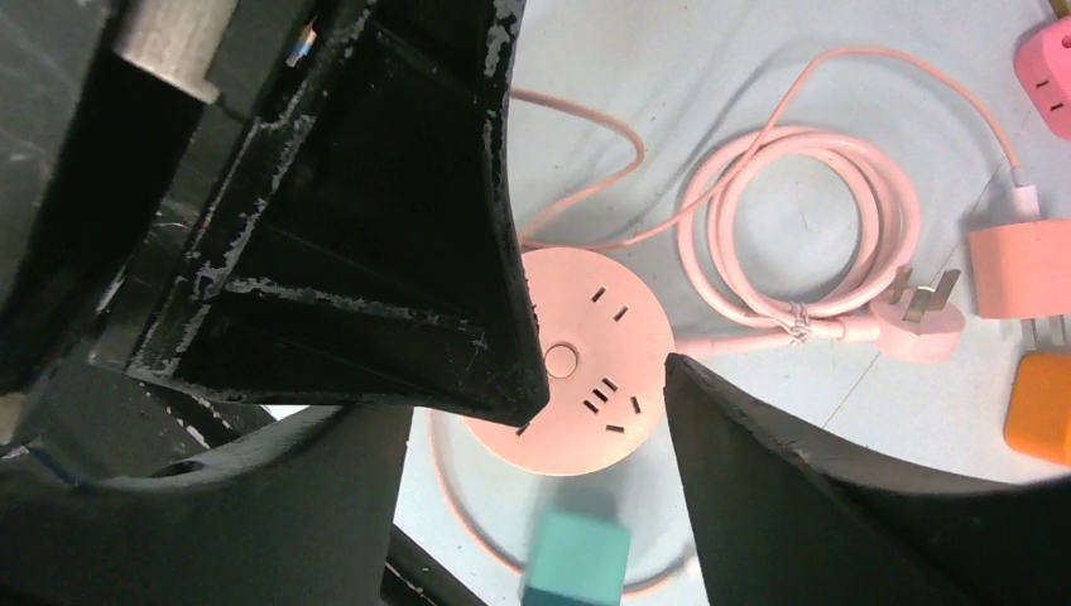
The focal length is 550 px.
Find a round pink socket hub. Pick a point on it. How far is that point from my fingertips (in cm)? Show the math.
Where the fingertips would meet: pixel (538, 368), depth: about 14.9 cm
Round pink socket hub: pixel (600, 314), depth: about 23.7 cm
Ahead = object depth - fingertip depth = 23.7 - 14.9 = 8.8 cm
Right of the fingertips: about 2.7 cm
Down from the fingertips: about -1.3 cm
Distance = sqrt(ahead^2 + right^2 + down^2) = sqrt(8.8^2 + 2.7^2 + (-1.3)^2) = 9.3 cm
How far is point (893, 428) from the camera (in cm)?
25.9
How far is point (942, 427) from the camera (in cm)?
25.8
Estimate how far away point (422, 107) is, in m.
0.071
